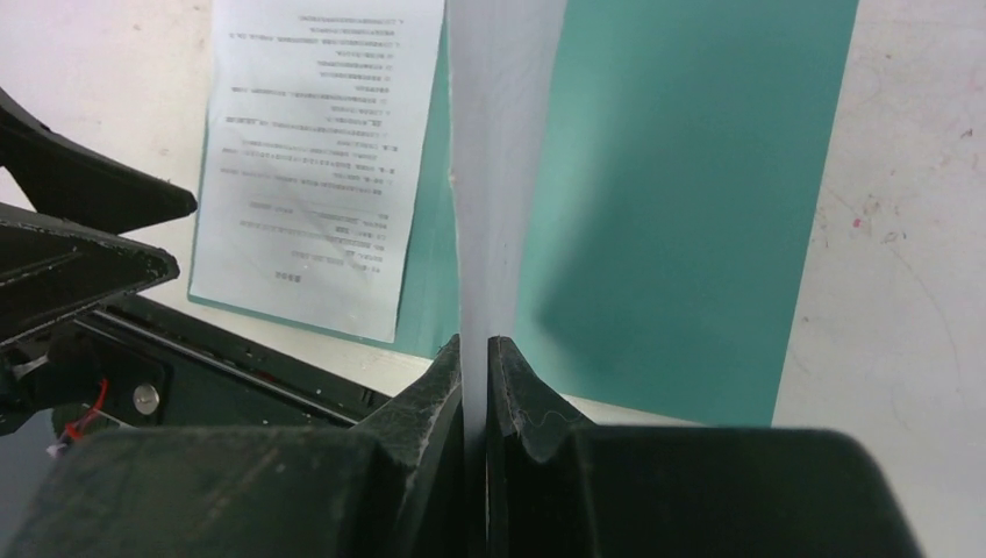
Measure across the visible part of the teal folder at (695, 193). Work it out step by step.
True size ≈ 17.8 cm
Edges: (542, 162), (812, 218)
Apparent size = √((812 - 542)² + (218 - 162)²) = 276 px
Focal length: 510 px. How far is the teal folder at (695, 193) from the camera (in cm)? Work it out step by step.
Depth = focal length × true size / apparent size = 510 × 17.8 / 276 = 32.9 cm
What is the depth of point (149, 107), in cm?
46.6
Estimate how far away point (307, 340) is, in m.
0.43
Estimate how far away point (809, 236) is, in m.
0.32
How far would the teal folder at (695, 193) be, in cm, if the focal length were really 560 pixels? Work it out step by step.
Depth = focal length × true size / apparent size = 560 × 17.8 / 276 = 36.1 cm
